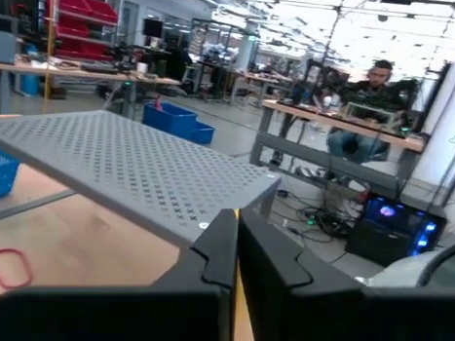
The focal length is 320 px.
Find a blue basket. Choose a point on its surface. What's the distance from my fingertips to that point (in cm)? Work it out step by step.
Where the fingertips would meet: pixel (234, 220), depth ≈ 10.9 cm
Blue basket: pixel (173, 120), depth ≈ 343.4 cm
Ahead = object depth - fingertip depth = 343.4 - 10.9 = 332.5 cm
Right of the fingertips ≈ -34.0 cm
Down from the fingertips ≈ -52.5 cm
Straight-line distance = √(ahead² + right² + down²) = √(332.5² + (-34.0)² + (-52.5)²) = 338.3 cm
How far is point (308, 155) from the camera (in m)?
2.665
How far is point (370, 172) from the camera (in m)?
2.352
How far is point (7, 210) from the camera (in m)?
0.439
